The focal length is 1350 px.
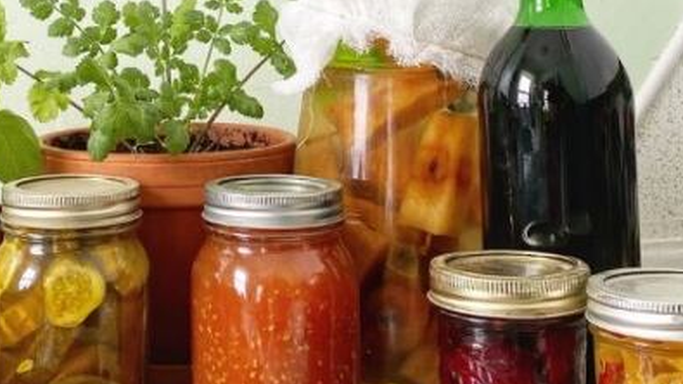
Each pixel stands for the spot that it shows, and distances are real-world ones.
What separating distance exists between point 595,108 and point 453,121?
6.5 inches

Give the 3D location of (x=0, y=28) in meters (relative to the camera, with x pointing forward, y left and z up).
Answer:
(1.04, 0.27, 0.13)

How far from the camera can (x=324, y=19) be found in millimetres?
1083

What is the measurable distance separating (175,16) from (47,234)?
0.24 m

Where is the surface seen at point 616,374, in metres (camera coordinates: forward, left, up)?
(0.82, -0.16, -0.11)

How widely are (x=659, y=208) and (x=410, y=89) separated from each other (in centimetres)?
57

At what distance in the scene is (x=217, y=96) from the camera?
1.14 meters

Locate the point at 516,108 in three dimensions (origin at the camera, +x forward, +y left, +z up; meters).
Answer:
(0.94, -0.12, 0.06)

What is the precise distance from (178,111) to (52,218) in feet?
0.64

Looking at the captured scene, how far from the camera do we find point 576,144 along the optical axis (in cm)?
93

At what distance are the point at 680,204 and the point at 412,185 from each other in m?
0.59

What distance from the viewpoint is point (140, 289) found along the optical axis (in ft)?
3.37

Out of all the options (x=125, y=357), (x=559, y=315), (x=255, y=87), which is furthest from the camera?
(x=255, y=87)

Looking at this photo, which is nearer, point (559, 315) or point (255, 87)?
point (559, 315)

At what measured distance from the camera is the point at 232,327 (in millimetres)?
963

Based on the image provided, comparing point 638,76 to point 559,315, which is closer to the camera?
point 559,315

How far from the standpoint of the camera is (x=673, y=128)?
1540 millimetres

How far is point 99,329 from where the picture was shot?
3.31ft

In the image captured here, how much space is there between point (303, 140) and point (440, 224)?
0.15 m

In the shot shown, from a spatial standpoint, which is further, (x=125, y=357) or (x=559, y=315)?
(x=125, y=357)

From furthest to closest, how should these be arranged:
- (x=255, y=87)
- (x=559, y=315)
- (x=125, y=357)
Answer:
(x=255, y=87) > (x=125, y=357) > (x=559, y=315)

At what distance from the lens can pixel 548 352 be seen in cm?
87

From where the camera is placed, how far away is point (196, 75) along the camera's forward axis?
3.75 feet
